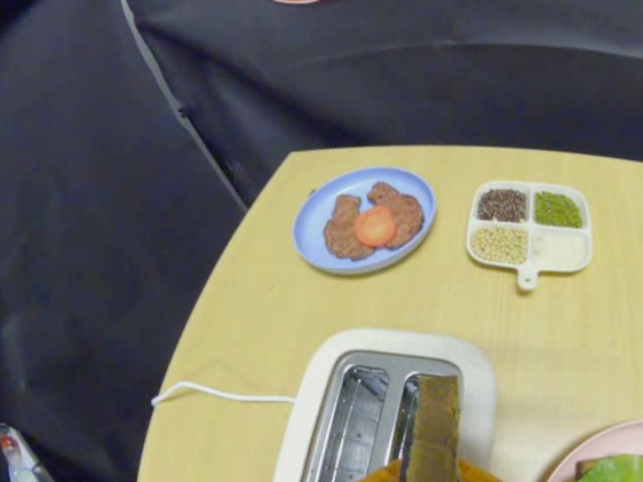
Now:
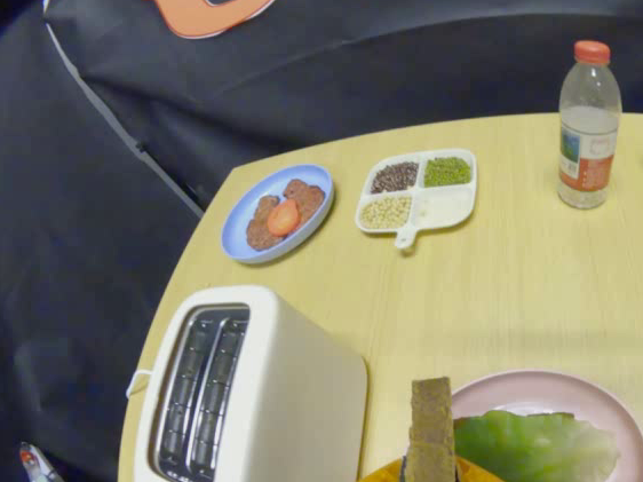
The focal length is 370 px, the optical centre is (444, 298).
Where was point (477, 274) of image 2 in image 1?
[595, 323]
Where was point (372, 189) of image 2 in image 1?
[480, 214]
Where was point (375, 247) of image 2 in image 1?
[487, 280]
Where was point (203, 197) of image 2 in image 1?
[241, 177]
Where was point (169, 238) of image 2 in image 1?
[199, 218]
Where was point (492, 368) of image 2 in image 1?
[610, 414]
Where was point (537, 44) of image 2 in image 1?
[640, 88]
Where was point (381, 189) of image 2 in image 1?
[490, 216]
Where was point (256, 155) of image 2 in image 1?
[312, 141]
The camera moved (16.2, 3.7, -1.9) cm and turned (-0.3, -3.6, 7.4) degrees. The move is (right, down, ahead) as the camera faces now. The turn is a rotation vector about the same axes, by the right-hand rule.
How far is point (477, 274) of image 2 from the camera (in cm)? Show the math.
Same point in image 1: (595, 323)
Lens distortion: too large to triangulate
Depth ≈ 40.3 cm
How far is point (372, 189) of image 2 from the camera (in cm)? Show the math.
Same point in image 1: (480, 214)
Lens distortion: too large to triangulate
Depth ≈ 49.6 cm
